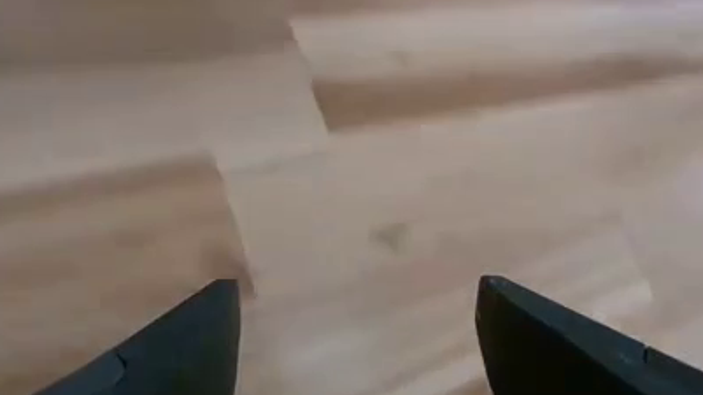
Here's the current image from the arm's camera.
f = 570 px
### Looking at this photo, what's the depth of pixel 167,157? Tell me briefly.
16.6 cm from the camera.

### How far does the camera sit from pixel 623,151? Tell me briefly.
25.2 cm, roughly.

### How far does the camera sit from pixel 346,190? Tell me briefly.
I'd estimate 18.7 cm.

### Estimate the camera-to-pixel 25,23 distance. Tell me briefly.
About 16.1 cm from the camera.

